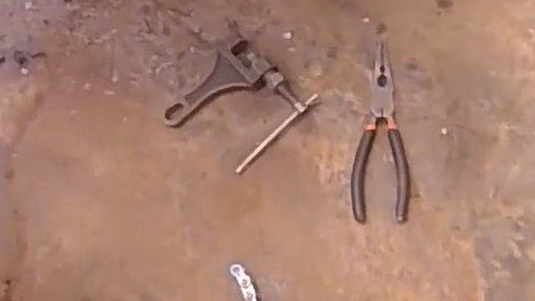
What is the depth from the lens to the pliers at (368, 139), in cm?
61.2
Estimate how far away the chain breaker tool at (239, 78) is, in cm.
63.3
